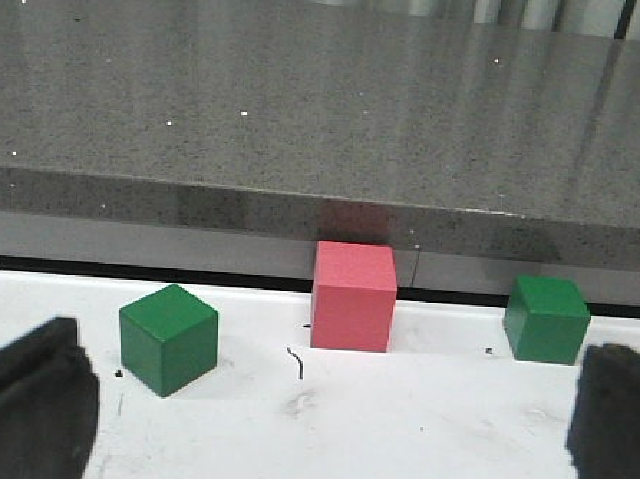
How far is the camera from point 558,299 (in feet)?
1.796

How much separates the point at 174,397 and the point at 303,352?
0.338 ft

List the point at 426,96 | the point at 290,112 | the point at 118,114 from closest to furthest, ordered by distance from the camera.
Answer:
the point at 118,114
the point at 290,112
the point at 426,96

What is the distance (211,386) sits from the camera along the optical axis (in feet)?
1.640

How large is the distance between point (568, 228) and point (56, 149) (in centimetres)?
41.8

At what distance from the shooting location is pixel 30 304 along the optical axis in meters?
0.555

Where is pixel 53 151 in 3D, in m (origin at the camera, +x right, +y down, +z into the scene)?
(-0.211, -0.070, 0.571)

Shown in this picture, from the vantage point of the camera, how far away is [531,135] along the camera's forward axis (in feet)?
2.332

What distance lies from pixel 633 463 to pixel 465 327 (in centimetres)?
50.2

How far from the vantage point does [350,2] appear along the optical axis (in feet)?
3.575

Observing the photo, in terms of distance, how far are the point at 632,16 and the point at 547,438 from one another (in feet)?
2.853

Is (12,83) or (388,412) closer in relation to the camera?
(388,412)

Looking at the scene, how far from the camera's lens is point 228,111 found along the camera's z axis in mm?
680

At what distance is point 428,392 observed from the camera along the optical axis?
0.515 m

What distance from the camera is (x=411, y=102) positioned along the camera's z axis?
0.753m

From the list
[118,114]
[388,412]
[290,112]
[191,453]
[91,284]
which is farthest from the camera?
[290,112]

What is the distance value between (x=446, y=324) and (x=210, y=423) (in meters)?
0.217

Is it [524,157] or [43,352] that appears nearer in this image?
[43,352]

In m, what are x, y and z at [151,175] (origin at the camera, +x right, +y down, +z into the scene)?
(-0.131, -0.050, 0.554)

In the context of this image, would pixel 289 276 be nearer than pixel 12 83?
Yes

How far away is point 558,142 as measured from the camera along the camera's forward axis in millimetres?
700

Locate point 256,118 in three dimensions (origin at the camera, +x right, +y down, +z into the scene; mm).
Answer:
(-61, -116, 674)

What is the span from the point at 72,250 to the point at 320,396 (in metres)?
0.243
